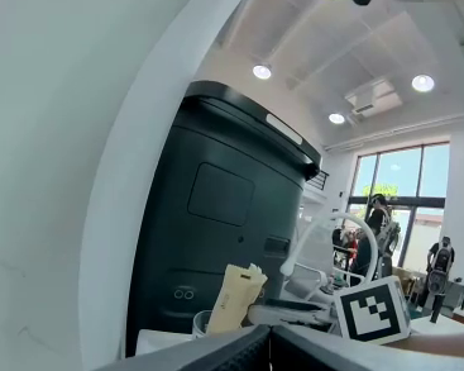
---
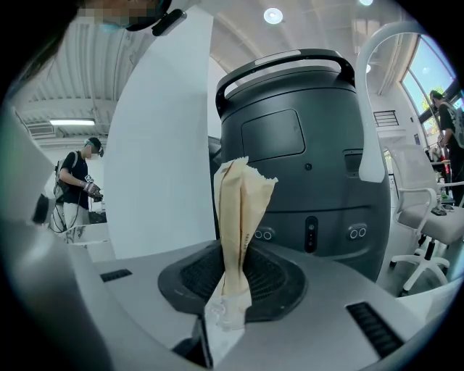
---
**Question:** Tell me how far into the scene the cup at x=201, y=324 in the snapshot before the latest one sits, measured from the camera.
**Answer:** 26.4 centimeters

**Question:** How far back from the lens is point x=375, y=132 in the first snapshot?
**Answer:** 485.9 centimeters

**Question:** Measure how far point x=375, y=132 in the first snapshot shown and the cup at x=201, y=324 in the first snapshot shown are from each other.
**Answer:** 656.3 centimeters

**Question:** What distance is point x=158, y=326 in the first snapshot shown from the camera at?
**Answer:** 38.2 centimeters

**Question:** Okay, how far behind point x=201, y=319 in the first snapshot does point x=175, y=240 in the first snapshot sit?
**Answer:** 14.5 centimeters

